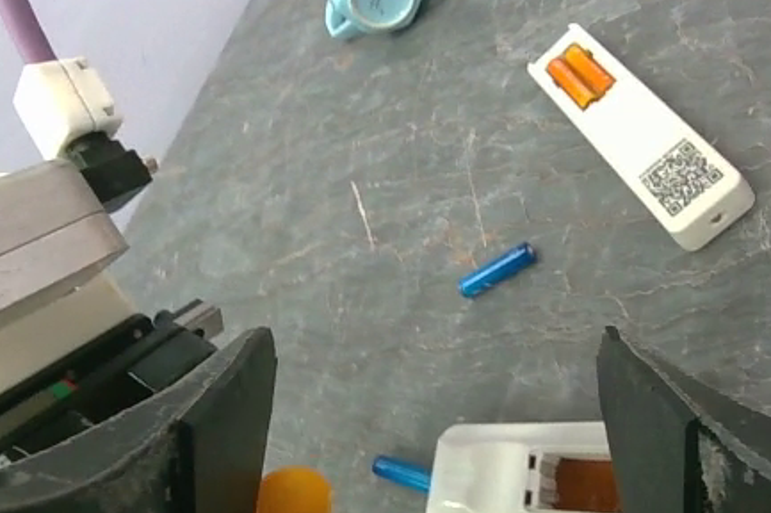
To be level with the blue battery located at column 501, row 268, the gripper must still advance 13.3 cm.
Horizontally, the blue battery located at column 501, row 268 is offset from the gripper to the right.
In the photo, the white remote located at column 688, row 186 is found to the right of the gripper.
